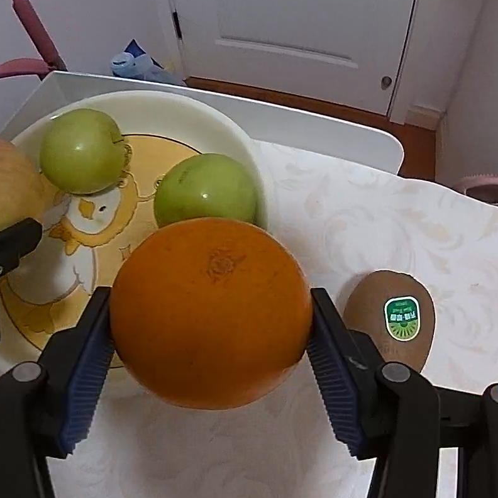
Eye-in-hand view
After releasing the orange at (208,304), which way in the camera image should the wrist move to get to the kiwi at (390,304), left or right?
right
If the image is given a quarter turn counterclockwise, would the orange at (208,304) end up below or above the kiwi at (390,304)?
below
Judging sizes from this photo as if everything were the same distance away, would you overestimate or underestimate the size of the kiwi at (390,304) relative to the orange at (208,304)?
underestimate
